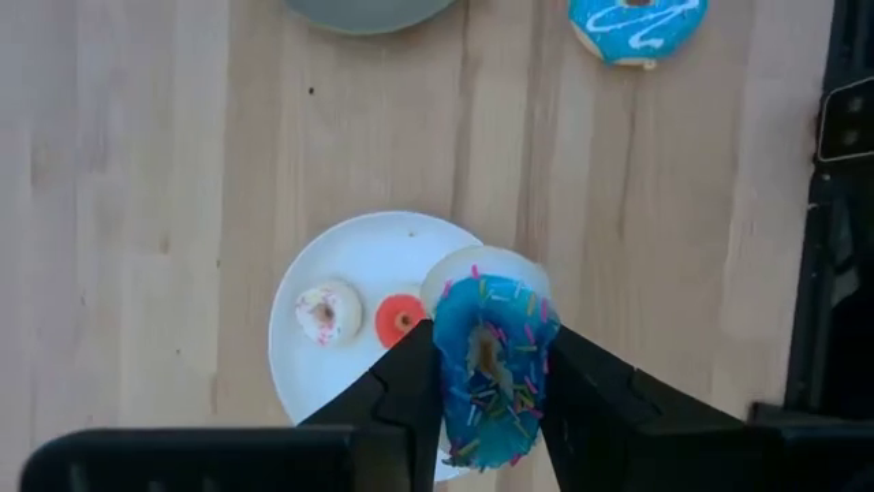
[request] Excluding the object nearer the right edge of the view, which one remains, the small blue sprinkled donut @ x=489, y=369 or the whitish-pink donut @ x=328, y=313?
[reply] the whitish-pink donut
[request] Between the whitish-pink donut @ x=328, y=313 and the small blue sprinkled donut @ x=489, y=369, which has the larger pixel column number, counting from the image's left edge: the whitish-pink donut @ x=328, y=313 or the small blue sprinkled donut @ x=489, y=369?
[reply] the small blue sprinkled donut
